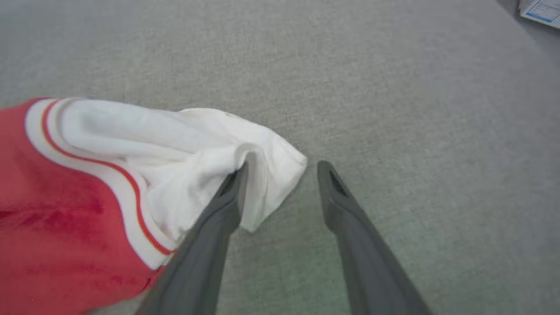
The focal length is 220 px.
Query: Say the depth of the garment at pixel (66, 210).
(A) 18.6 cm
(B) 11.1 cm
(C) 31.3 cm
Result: B
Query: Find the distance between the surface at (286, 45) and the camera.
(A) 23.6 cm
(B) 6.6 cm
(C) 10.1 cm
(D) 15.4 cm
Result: D
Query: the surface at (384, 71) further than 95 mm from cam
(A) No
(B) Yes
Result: B
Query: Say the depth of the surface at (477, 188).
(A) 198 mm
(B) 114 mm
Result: B
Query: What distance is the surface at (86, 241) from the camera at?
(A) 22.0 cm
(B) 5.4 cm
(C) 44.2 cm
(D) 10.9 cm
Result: D
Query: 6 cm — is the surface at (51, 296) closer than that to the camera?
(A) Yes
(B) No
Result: B
